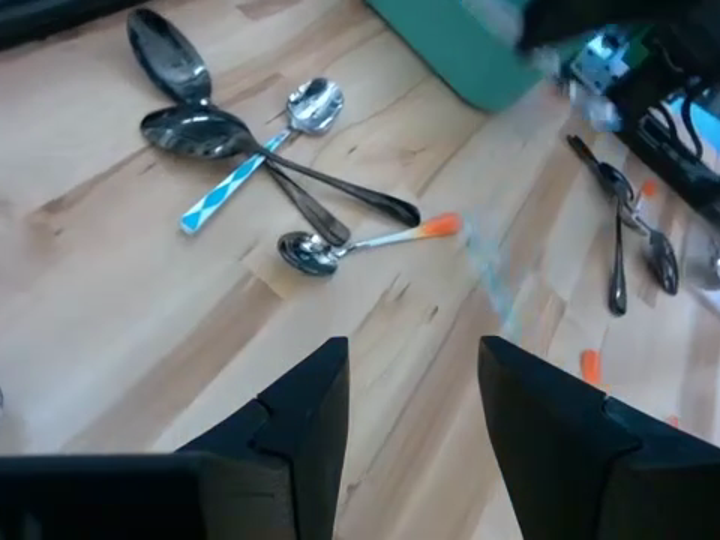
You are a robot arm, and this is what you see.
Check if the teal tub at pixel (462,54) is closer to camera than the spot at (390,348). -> no
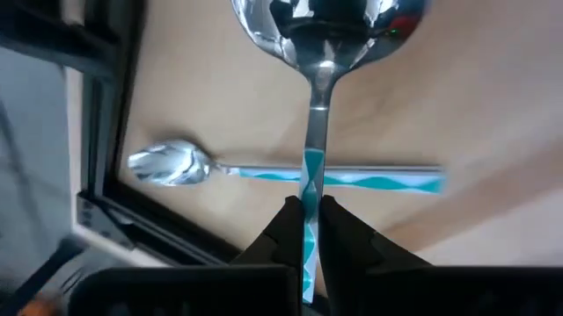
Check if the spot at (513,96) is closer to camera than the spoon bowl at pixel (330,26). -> no
